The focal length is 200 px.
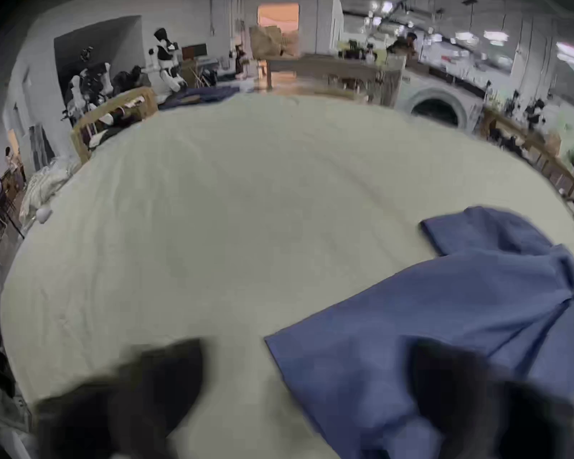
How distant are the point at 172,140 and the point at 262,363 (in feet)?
1.527

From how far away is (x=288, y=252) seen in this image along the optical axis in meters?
0.187

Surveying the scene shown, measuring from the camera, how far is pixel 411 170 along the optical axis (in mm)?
301

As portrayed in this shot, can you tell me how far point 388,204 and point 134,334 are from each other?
305mm

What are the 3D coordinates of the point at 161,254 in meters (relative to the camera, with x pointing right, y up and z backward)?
(-0.131, -0.023, -0.187)

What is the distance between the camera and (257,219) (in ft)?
0.710

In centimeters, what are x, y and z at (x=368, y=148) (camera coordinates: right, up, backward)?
(15.2, 15.7, -35.1)

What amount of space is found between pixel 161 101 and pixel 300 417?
375.1cm

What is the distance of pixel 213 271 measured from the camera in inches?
6.86

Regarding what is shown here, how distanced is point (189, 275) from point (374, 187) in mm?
248

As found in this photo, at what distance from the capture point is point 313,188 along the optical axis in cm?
25.5

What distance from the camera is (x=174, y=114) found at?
0.552 meters

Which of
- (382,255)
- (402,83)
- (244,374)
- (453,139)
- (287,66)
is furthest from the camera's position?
(287,66)

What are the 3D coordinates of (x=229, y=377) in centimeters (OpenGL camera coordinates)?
(-4.3, -10.2, -11.5)

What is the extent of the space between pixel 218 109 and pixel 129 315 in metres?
0.592

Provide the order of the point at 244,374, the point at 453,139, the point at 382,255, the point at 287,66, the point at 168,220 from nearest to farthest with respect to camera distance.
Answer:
the point at 244,374
the point at 382,255
the point at 168,220
the point at 453,139
the point at 287,66

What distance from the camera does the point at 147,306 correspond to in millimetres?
148

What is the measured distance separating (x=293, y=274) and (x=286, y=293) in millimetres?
19

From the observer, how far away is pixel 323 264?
7.02 inches

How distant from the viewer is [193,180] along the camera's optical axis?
0.274 metres

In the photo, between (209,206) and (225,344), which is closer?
(225,344)

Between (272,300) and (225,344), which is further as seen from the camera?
(272,300)

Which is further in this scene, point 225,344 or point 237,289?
point 237,289
